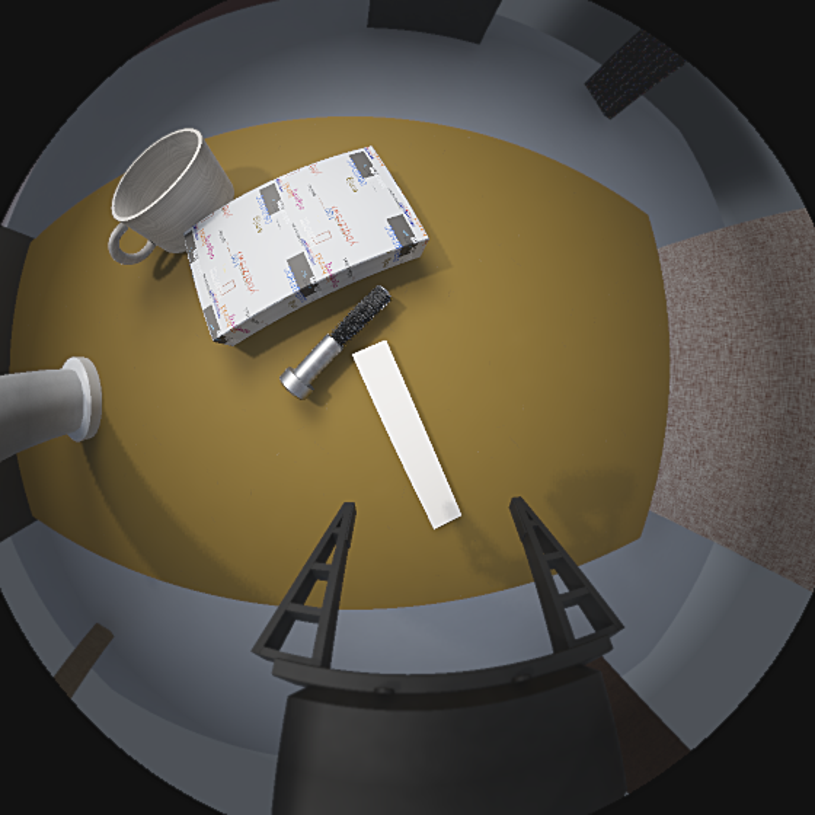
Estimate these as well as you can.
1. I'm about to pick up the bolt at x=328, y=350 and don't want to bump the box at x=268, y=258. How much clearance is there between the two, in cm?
1.3
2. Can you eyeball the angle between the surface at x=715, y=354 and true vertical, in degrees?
0
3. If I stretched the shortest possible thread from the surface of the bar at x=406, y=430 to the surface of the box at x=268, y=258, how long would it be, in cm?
5.1
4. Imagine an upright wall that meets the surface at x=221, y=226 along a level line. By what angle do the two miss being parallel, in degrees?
90
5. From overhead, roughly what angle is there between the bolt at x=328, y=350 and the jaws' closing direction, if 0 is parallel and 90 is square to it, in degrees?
45
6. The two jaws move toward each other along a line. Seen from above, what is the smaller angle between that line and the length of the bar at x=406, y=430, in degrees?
67
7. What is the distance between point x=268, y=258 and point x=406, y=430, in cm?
15.7
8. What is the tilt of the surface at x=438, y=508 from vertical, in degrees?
90
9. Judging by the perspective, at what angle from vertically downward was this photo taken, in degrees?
11
